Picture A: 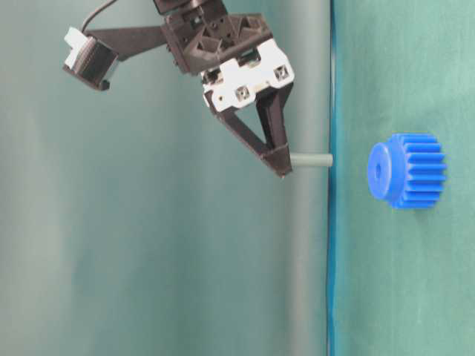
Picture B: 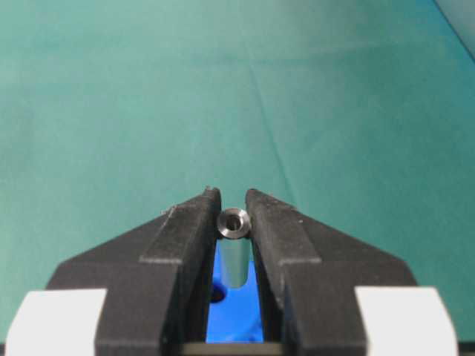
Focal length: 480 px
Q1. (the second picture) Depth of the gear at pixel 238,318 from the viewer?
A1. 228 mm

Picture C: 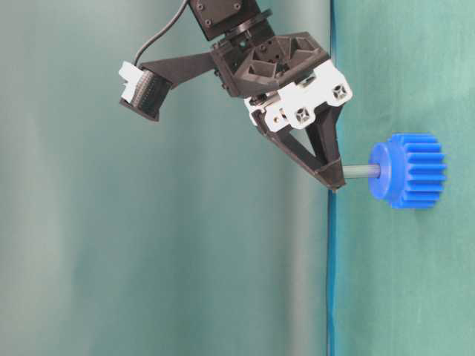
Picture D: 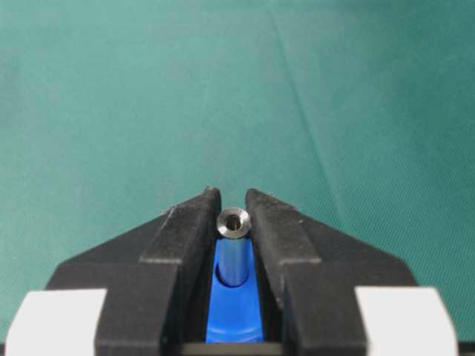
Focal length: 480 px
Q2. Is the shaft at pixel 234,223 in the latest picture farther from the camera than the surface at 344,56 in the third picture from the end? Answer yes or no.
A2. no

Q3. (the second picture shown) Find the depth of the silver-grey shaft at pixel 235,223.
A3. 138 mm

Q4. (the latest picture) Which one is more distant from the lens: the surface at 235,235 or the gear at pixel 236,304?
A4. the gear at pixel 236,304

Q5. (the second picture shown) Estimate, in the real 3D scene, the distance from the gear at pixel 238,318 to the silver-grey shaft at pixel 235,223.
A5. 104 mm

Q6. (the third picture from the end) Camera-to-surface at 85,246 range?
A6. 291 mm

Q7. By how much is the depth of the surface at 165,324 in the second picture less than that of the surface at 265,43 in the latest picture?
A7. 239 mm

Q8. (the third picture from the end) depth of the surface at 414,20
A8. 429 mm

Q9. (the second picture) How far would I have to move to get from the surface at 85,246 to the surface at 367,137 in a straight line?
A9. 209 mm

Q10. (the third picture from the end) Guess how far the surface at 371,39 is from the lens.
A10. 411 mm

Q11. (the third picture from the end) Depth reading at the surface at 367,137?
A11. 353 mm

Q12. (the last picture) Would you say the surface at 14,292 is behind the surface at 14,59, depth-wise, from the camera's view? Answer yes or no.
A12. no

